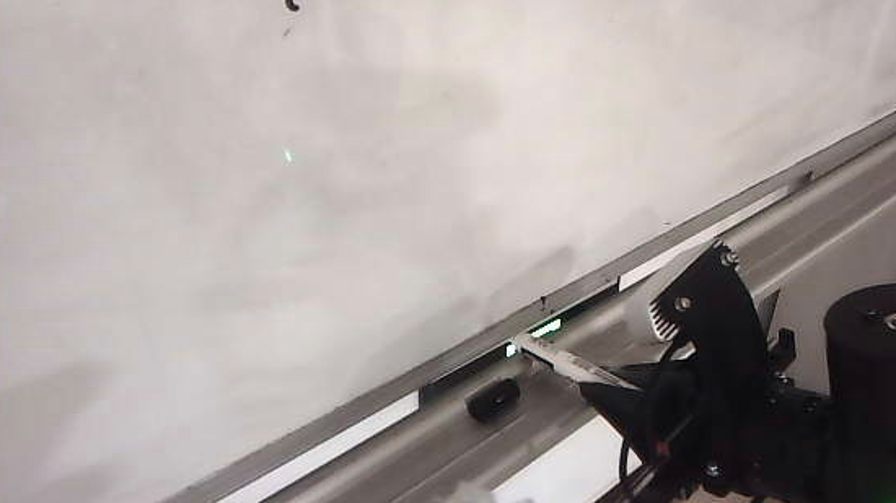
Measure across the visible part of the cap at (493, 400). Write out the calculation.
Real size ≈ 3.8 cm
Opposite edges: (469, 416), (519, 385)
Size in the image = √((519 − 469)² + (416 − 385)²) = 59 px
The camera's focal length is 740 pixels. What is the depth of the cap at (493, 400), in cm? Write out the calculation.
Distance = focal length × real size ÷ size in the image = 740 × 3.8 ÷ 59 = 47.7 cm
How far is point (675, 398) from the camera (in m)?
0.395
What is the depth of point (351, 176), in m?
0.344
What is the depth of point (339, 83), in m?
0.317
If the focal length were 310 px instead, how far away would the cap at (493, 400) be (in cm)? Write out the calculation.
Distance = focal length × real size ÷ size in the image = 310 × 3.8 ÷ 59 = 20.0 cm
